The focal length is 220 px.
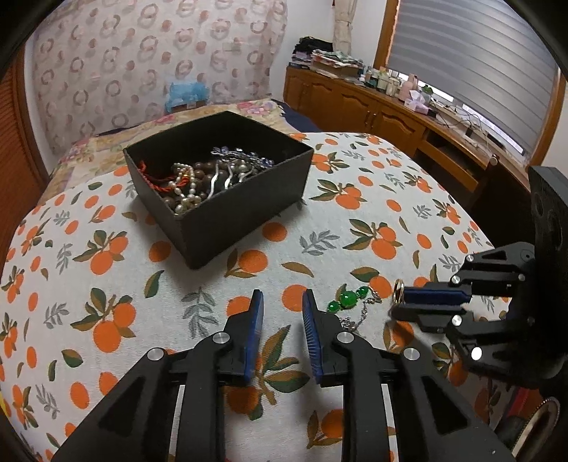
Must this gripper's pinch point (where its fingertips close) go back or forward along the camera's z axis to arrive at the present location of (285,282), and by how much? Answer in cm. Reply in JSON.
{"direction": "forward", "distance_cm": 2.5}

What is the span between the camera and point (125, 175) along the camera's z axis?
208mm

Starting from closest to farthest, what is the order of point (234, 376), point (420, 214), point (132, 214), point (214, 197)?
point (234, 376)
point (214, 197)
point (132, 214)
point (420, 214)

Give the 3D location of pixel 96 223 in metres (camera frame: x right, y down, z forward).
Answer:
(-0.192, -0.020, 0.162)

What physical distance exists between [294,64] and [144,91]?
4.622ft

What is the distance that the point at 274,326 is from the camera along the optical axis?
134 mm

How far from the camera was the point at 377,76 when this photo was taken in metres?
1.27

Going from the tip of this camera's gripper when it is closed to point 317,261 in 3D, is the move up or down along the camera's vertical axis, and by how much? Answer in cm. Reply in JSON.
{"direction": "up", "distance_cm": 2.0}

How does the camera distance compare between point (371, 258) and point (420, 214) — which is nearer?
point (371, 258)

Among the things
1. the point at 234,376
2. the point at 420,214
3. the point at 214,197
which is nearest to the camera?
the point at 234,376

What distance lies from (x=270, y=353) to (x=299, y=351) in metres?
0.02

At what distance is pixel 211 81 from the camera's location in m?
1.47

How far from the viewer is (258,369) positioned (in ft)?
0.38

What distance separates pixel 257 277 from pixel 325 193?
0.12 metres

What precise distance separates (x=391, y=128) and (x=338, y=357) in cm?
143.5

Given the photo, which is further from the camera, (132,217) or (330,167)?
(330,167)

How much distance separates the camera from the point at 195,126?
0.20 meters

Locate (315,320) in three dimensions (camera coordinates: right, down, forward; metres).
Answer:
(0.014, 0.035, 0.093)

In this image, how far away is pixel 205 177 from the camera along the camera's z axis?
0.595ft

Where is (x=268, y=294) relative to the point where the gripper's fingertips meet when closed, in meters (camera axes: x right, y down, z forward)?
(-0.010, 0.001, 0.018)

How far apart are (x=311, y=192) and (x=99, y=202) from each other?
24.3 centimetres

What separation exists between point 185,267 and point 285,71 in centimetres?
233.1

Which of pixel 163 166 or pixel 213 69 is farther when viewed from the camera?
pixel 213 69

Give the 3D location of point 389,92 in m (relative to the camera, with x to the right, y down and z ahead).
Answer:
(0.792, -1.126, 1.216)

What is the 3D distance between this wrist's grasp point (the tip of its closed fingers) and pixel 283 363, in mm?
41

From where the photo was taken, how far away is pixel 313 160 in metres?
0.27

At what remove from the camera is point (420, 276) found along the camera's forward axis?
17.5 cm
